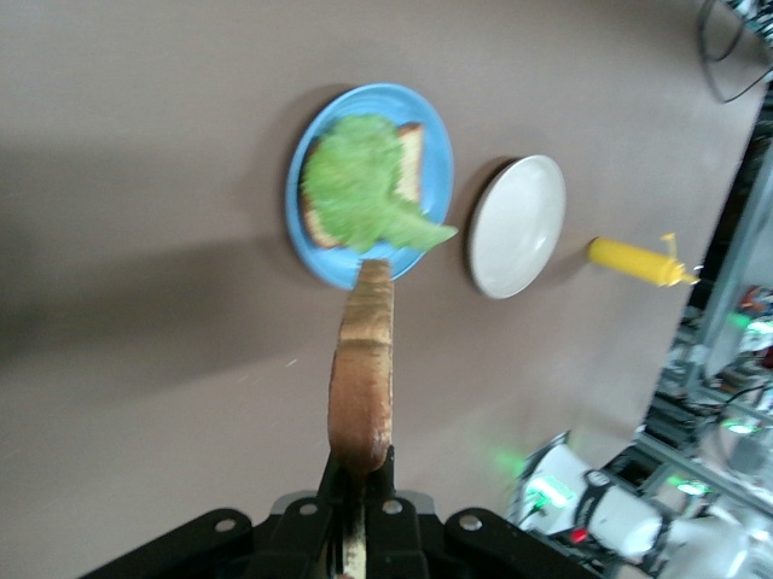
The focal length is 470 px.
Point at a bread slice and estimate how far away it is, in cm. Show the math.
Position in the image: (360, 376)
Opposite edges: (333, 368), (392, 368)
Apparent size = 392 - 333 = 59 px
True size ≈ 1.9 cm
Depth = focal length * true size / apparent size = 470 * 1.9 / 59 = 15.1 cm
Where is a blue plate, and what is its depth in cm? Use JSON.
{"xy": [336, 265], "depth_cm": 47.1}
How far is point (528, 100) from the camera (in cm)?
59.3
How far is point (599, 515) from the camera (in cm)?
98.1
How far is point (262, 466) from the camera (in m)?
0.52
